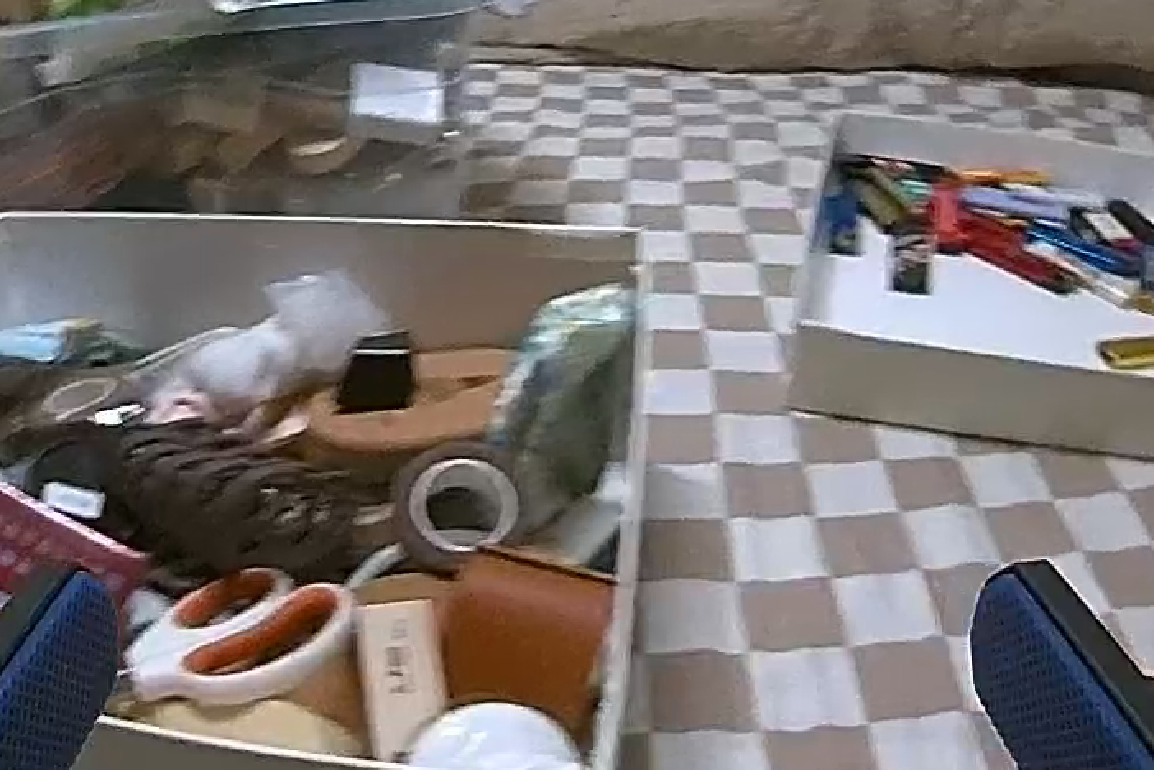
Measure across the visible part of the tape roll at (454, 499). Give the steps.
Physical span ~ 3.8 cm
Edges: (397, 531), (507, 472)
Span in the image = sqrt((507 - 397)**2 + (531 - 472)**2) = 125 px
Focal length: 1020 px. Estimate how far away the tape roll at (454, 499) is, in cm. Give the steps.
Distance = focal length * physical span / span in the image = 1020 * 3.8 / 125 = 31.0 cm
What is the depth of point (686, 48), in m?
0.927
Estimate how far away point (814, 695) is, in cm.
32.8
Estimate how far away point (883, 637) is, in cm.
35.0
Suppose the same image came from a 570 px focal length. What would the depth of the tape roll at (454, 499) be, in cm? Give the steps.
Distance = focal length * physical span / span in the image = 570 * 3.8 / 125 = 17.3 cm
